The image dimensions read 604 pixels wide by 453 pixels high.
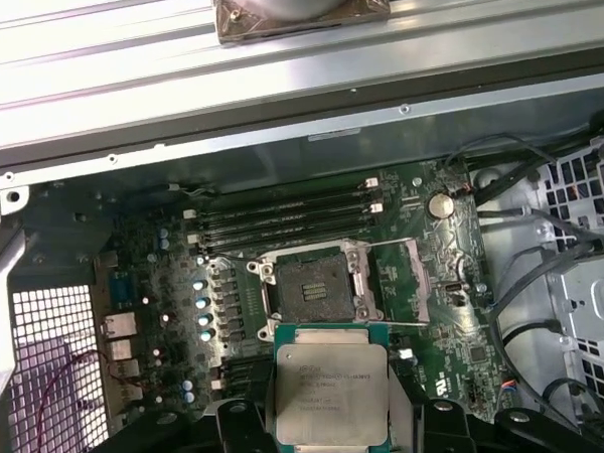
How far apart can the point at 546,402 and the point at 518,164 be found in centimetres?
19.2

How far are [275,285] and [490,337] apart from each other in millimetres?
179

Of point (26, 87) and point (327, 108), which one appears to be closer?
point (327, 108)

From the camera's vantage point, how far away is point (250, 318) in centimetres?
32.6

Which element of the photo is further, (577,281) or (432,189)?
(432,189)

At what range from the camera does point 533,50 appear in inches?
13.98

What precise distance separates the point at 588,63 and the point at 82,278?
329 millimetres

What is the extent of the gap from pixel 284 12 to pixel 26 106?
254 mm

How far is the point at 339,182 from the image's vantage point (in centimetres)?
33.1

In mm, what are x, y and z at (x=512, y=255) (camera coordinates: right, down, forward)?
(180, 24, 336)

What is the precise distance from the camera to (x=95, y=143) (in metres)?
0.187

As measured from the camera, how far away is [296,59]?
365 millimetres

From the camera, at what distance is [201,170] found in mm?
271

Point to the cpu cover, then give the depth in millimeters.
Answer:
(400, 279), 325 millimeters

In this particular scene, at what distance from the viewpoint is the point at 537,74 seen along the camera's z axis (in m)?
0.182

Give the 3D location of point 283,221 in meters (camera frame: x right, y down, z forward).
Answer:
(-0.015, -0.004, 0.330)

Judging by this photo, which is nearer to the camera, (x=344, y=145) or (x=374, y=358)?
(x=374, y=358)

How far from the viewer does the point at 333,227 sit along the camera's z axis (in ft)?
1.073
